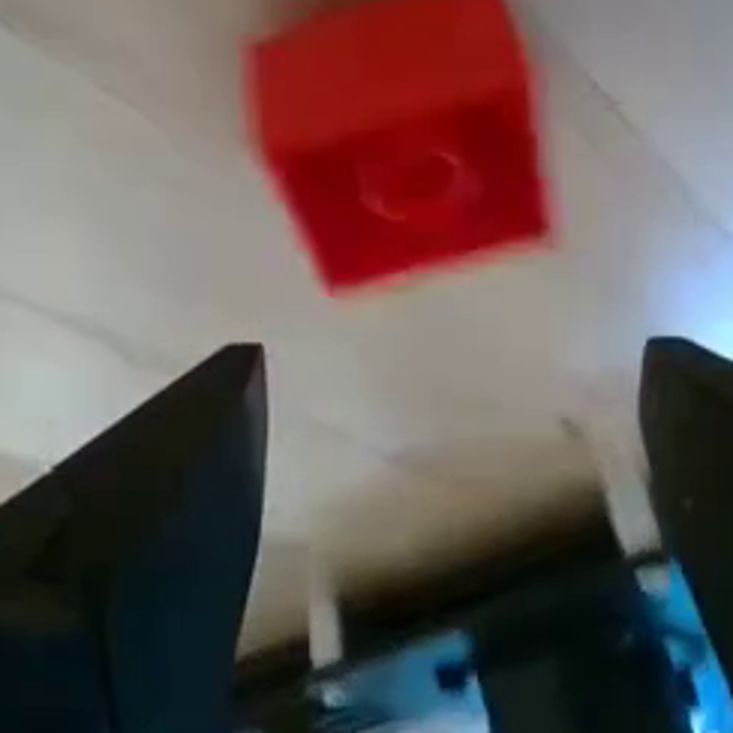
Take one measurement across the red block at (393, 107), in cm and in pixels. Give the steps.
Actual size ≈ 3.5 cm
Opposite edges: (366, 0), (432, 262)
Size in pixels = √((432 - 366)² + (262 - 0)²) = 270 px
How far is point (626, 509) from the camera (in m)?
0.25
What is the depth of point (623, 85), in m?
0.14
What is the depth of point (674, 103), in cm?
14.2
